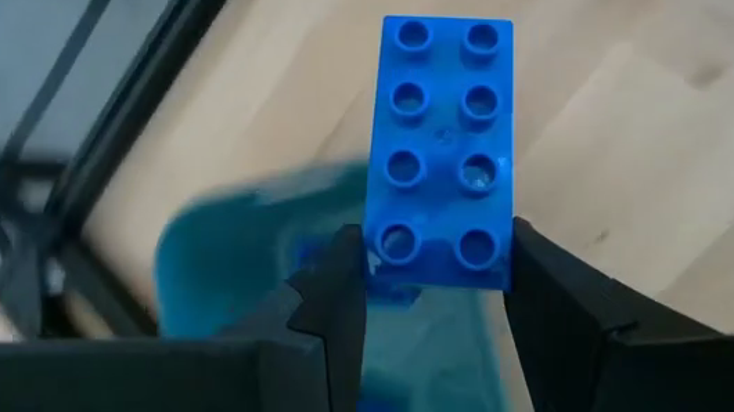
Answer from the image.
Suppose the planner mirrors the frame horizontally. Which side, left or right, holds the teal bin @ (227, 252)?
Right.
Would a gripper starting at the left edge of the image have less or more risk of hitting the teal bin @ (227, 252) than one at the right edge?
More.
